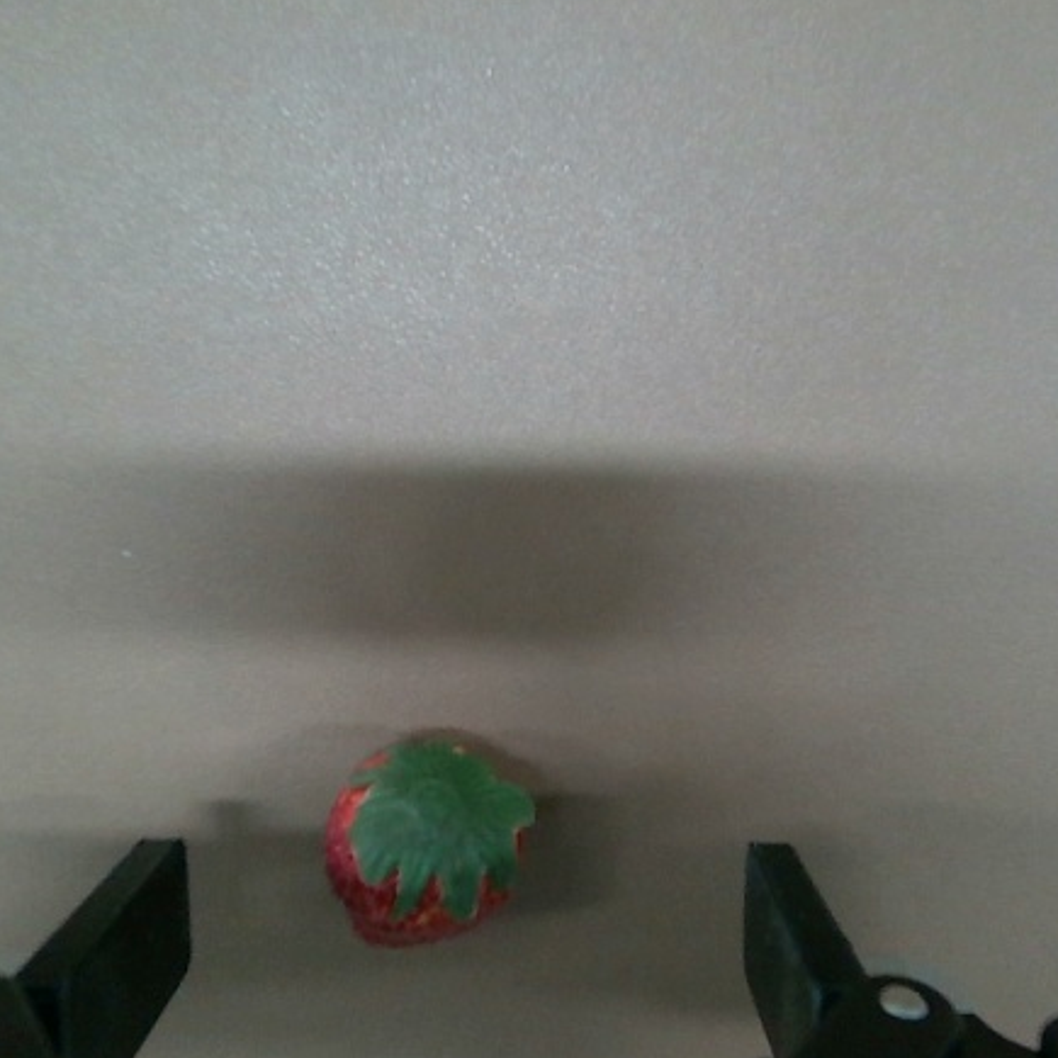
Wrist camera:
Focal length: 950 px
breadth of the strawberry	3 cm
